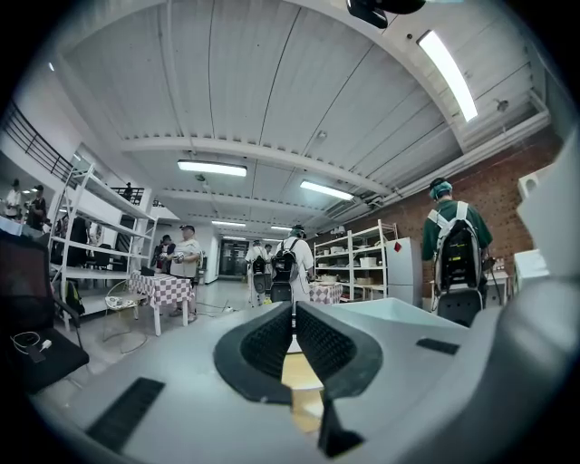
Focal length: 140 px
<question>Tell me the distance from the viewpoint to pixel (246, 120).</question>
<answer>153.3 cm.</answer>
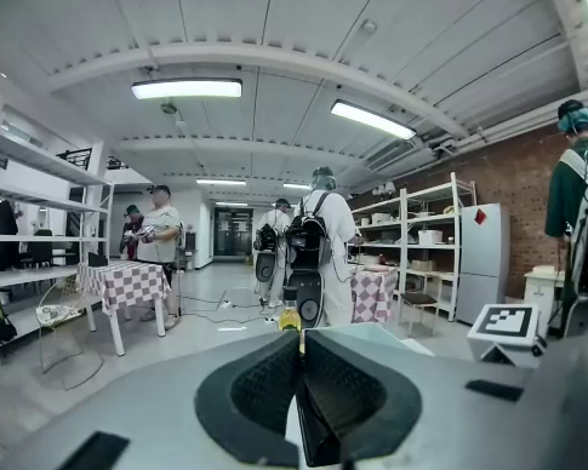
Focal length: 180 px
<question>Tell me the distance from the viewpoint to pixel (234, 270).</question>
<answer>534.6 cm.</answer>
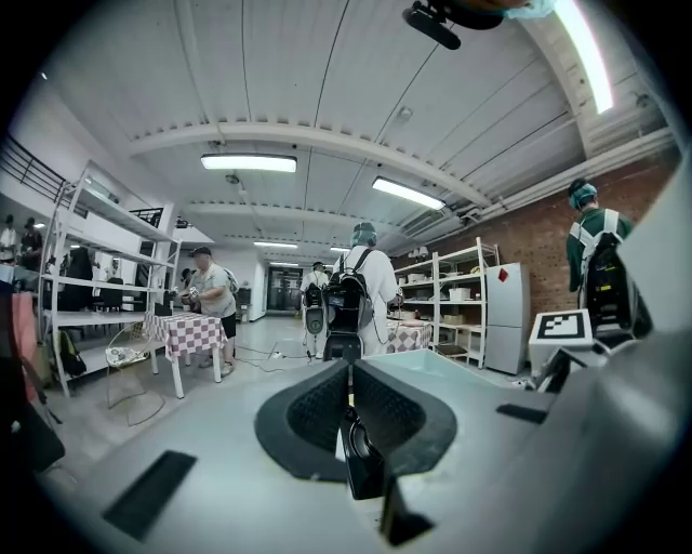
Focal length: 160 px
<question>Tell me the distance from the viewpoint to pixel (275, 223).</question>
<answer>388.6 cm.</answer>
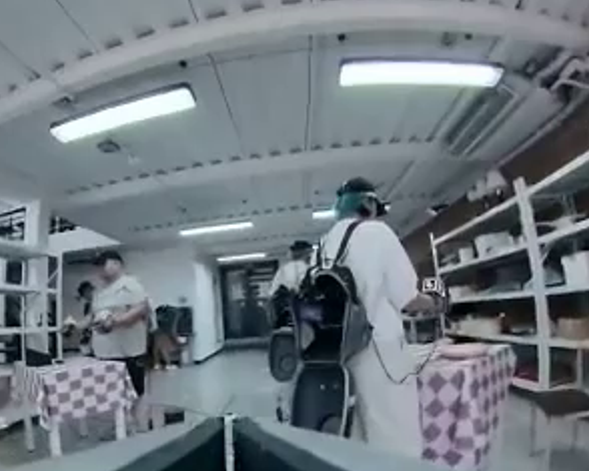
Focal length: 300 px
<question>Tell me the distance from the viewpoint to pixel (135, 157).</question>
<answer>271.5 cm.</answer>
